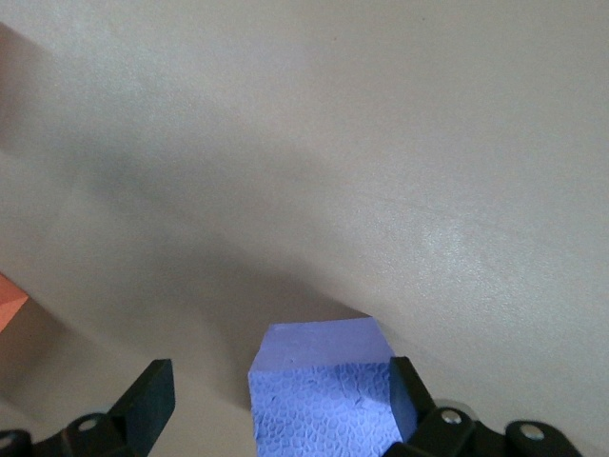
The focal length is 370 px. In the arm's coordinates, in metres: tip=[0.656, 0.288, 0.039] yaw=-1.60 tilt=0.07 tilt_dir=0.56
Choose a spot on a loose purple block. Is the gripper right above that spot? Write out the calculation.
Loose purple block: pixel (324, 386)
Spot straight below the gripper: (282, 364)
Gap right in the picture ≈ 0.018 m
Gap up in the picture ≈ -0.001 m
Picture right, in the arm's axes = (cos(yaw), sin(yaw)) = (cos(-1.60), sin(-1.60)) = (-0.029, -1.000)
Picture up, in the arm's axes = (-sin(yaw), cos(yaw)) = (1.000, -0.029)
Move = gap right · picture right + gap up · picture up = 0.018 · (-0.029, -1.000) + (-0.001) · (1.000, -0.029) = (-0.002, -0.018) m
Goal = tip + move = (0.656, 0.288) + (-0.002, -0.018) = (0.654, 0.270) m
Distance to move = √((-0.002)² + (-0.018)²) = 0.018 m
Lined up (within 0.02 m)? 0.018 < 0.02, so yes
